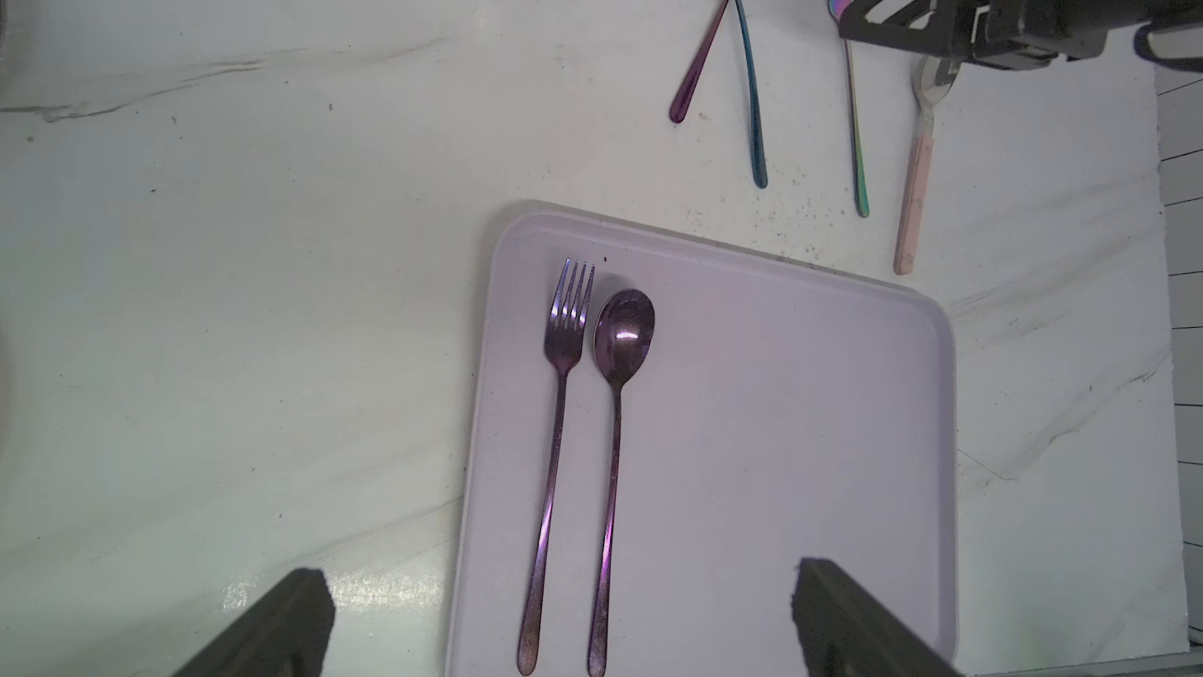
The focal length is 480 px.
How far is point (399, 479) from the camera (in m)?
0.254
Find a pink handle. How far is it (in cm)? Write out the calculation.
Position in the image: (915, 187)
Edge pixels: (901, 275), (924, 135)
Size in pixels = √((924 − 901)² + (275 − 135)²) = 142 px
Actual size ≈ 12.1 cm
Distance = focal length × actual size / size in pixels = 480 × 12.1 / 142 = 40.9 cm
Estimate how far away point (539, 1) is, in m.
0.305
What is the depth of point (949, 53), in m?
0.232
